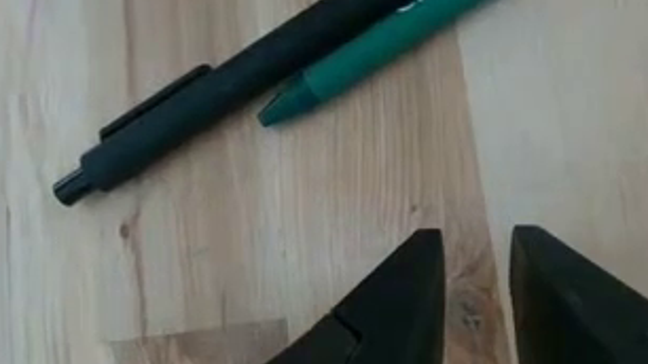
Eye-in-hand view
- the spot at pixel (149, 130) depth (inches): 6.0
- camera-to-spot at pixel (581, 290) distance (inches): 3.1
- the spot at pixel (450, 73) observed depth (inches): 5.5
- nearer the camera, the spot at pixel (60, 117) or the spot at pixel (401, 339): spot at pixel (401, 339)
